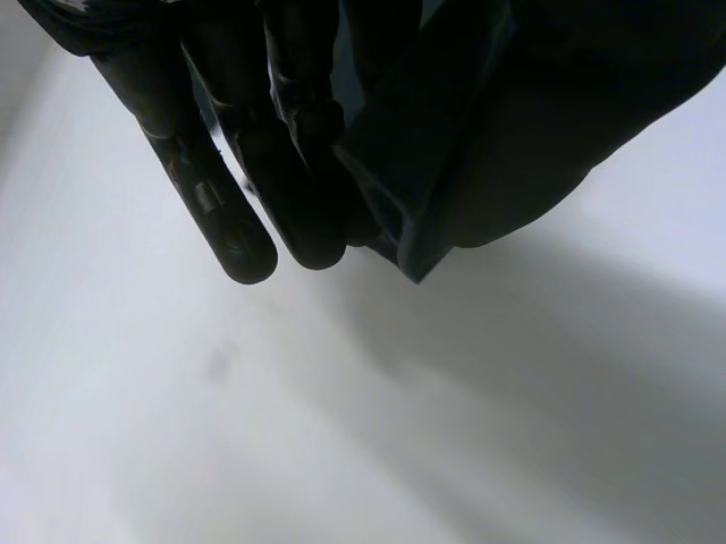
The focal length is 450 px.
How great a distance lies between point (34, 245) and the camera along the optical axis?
0.453 m

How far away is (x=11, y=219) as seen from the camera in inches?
19.58

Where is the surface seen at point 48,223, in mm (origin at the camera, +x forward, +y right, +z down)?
(460, -329, -54)

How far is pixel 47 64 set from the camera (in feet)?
1.959

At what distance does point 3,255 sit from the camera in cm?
46.9

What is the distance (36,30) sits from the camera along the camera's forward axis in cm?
59.0

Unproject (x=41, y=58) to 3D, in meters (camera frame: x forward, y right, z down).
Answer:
(0.600, -0.439, -0.296)

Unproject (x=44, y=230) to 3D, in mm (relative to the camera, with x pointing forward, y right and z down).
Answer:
(456, -330, -47)

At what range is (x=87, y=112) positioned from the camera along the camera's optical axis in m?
0.501

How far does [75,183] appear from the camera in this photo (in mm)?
467

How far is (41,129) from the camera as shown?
0.549 meters

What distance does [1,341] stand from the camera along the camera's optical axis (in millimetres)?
411
